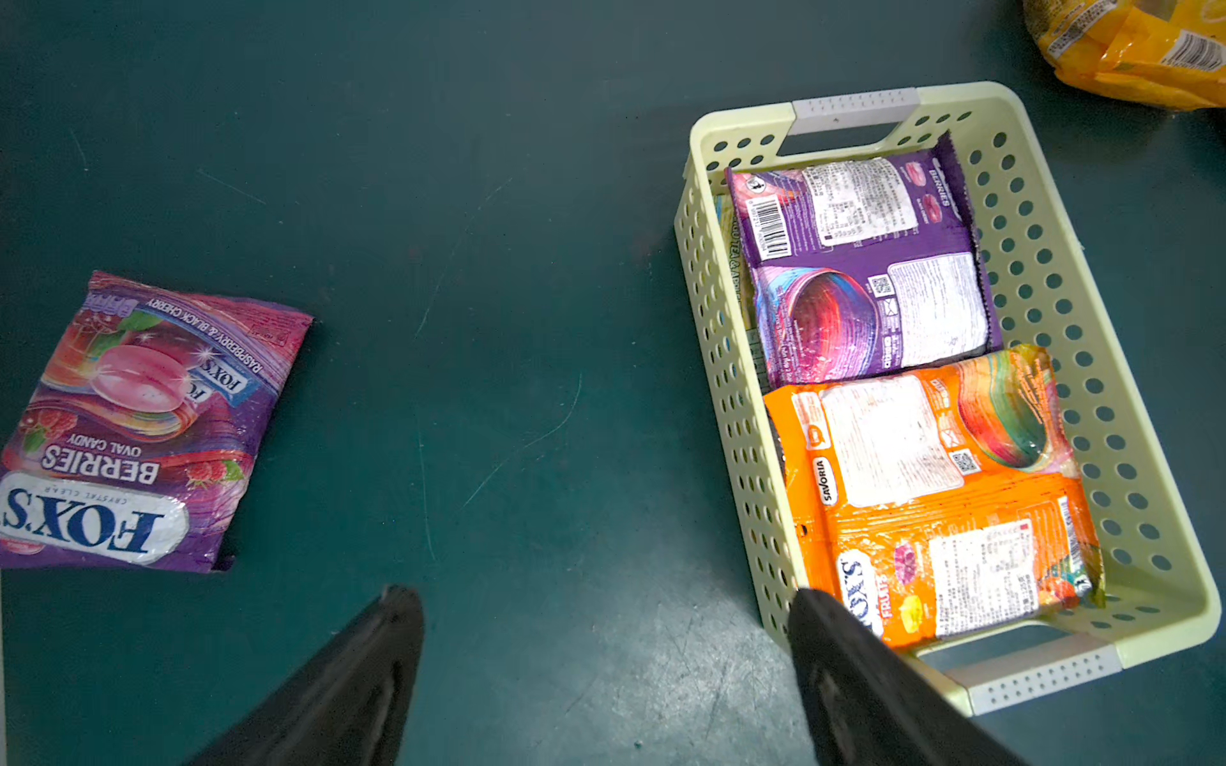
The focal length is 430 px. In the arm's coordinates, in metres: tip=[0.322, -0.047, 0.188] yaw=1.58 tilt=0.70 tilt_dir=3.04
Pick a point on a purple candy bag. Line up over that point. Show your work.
Purple candy bag: pixel (862, 246)
Going straight down, the gripper lands at: (580, 525)
Offset right in the image ≈ 0.160 m
Offset up in the image ≈ 0.149 m
Image right, in the arm's axes = (cos(yaw), sin(yaw)) = (cos(1.58), sin(1.58)) = (-0.009, 1.000)
Image up, in the arm's axes = (-sin(yaw), cos(yaw)) = (-1.000, -0.009)
Move = offset right × image right + offset up × image up = 0.160 × (-0.009, 1.000) + 0.149 × (-1.000, -0.009) = (-0.150, 0.159) m
Goal = tip + move = (0.322, -0.047) + (-0.150, 0.159) = (0.172, 0.112) m
Distance to move = √((-0.150)² + 0.159²) = 0.219 m
Already lined up (within 0.02 m)? 0.219 ≥ 0.02, so no
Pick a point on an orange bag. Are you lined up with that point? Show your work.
Orange bag: pixel (947, 535)
Going straight down, the gripper lands at: (580, 525)
Offset right in the image ≈ 0.187 m
Offset up in the image ≈ -0.001 m
Image right, in the arm's axes = (cos(yaw), sin(yaw)) = (cos(1.58), sin(1.58)) = (-0.009, 1.000)
Image up, in the arm's axes = (-sin(yaw), cos(yaw)) = (-1.000, -0.009)
Move = offset right × image right + offset up × image up = 0.187 × (-0.009, 1.000) + (-0.001) × (-1.000, -0.009) = (-0.001, 0.187) m
Goal = tip + move = (0.322, -0.047) + (-0.001, 0.187) = (0.321, 0.140) m
Distance to move = √((-0.001)² + 0.187²) = 0.187 m
Lined up (within 0.02 m)? 0.187 ≥ 0.02, so no
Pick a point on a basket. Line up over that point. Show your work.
Basket: pixel (1057, 288)
Going straight down, the gripper lands at: (580, 525)
Offset right in the image ≈ 0.271 m
Offset up in the image ≈ 0.125 m
Image right, in the arm's axes = (cos(yaw), sin(yaw)) = (cos(1.58), sin(1.58)) = (-0.009, 1.000)
Image up, in the arm's axes = (-sin(yaw), cos(yaw)) = (-1.000, -0.009)
Move = offset right × image right + offset up × image up = 0.271 × (-0.009, 1.000) + 0.125 × (-1.000, -0.009) = (-0.127, 0.270) m
Goal = tip + move = (0.322, -0.047) + (-0.127, 0.270) = (0.195, 0.223) m
Distance to move = √((-0.127)² + 0.270²) = 0.298 m
Already lined up (within 0.02 m)? 0.298 ≥ 0.02, so no
